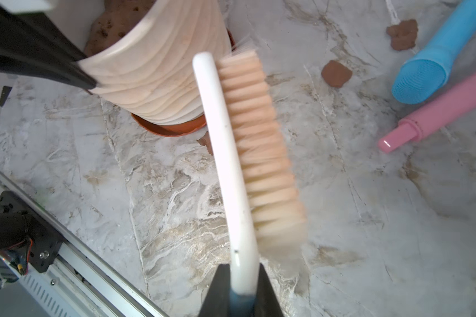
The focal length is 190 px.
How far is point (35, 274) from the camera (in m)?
0.361
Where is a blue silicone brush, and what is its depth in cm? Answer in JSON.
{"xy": [430, 66], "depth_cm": 21.4}
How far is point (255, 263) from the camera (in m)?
0.063
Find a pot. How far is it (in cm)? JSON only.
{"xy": [163, 81], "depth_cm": 20.2}
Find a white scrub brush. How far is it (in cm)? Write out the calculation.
Location: (232, 162)
Edge pixels: (221, 191), (294, 181)
Size in pixels = sqrt((294 - 221)**2 + (191 - 181)**2) = 74 px
True size ~ 2.9 cm
Depth = focal length * true size / size in pixels = 190 * 2.9 / 74 = 7.4 cm
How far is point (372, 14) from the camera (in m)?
0.283
